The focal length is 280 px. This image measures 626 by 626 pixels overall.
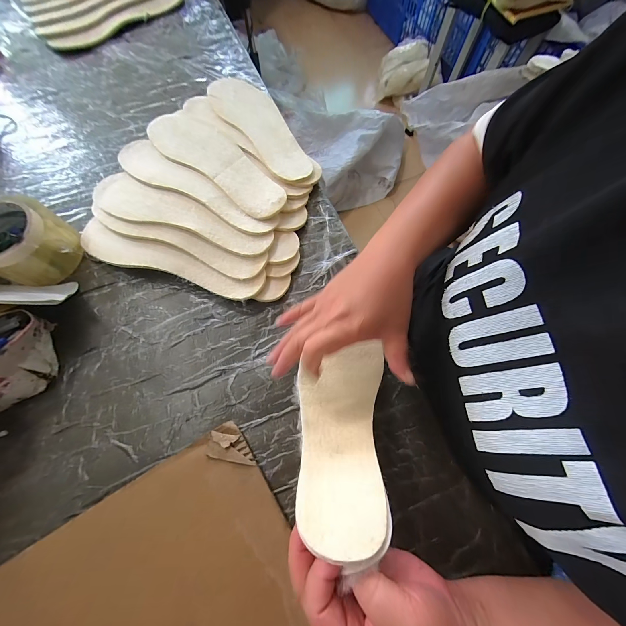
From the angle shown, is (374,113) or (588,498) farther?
(374,113)

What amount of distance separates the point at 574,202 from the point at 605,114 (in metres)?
0.060

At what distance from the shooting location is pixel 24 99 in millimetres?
493

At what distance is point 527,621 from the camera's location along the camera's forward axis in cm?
19.6

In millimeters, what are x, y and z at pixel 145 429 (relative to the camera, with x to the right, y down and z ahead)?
(-199, 138, 330)

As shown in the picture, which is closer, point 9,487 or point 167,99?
point 9,487

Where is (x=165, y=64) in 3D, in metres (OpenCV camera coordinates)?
(-0.277, -0.468, 0.526)

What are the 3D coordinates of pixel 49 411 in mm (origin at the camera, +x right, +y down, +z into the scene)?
(-315, 118, 333)

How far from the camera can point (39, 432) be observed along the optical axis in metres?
0.327

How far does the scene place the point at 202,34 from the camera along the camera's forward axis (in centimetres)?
54.0

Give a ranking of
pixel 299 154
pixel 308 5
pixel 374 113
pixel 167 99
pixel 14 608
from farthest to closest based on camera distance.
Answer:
pixel 308 5 → pixel 374 113 → pixel 167 99 → pixel 299 154 → pixel 14 608

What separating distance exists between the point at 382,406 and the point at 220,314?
23.8 cm

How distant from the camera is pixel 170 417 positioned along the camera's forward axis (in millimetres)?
334

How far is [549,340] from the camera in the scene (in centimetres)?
18.8

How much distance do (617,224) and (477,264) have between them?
0.083 meters

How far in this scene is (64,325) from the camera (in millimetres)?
366

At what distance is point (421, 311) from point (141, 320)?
0.368m

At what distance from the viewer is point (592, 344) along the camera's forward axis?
167 mm

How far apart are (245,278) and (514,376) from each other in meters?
0.297

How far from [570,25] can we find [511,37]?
20.5cm

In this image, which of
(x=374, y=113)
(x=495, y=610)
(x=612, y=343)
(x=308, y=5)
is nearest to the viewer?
(x=612, y=343)

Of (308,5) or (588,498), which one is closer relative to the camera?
(588,498)

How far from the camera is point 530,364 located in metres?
0.195
